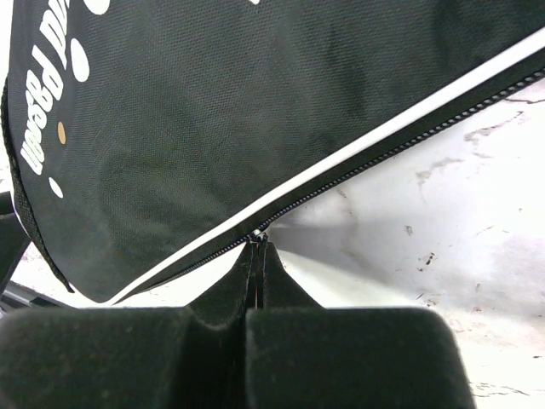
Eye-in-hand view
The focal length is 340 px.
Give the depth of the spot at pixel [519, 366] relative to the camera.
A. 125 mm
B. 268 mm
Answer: A. 125 mm
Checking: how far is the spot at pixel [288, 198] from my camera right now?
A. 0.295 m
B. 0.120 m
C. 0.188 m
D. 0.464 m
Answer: B. 0.120 m
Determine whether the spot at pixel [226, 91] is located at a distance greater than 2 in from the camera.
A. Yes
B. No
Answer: A. Yes
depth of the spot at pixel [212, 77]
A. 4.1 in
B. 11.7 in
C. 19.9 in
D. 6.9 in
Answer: A. 4.1 in
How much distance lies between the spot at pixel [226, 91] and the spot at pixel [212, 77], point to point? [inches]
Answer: 0.2 in
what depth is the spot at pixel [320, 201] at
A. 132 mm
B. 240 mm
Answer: A. 132 mm
